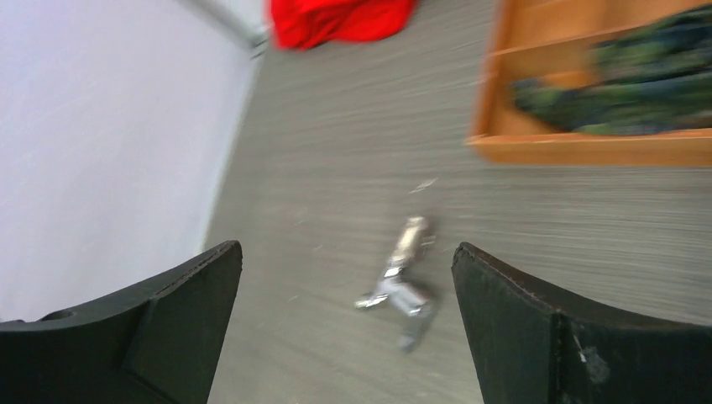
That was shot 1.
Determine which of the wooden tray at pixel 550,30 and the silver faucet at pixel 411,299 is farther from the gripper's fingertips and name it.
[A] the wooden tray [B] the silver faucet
A
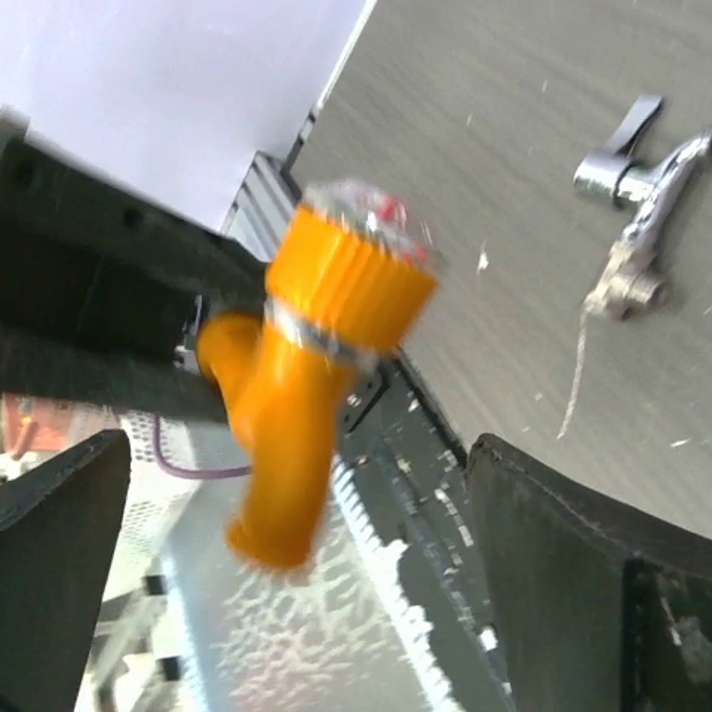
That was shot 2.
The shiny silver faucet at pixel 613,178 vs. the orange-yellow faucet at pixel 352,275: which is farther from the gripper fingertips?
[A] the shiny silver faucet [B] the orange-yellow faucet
A
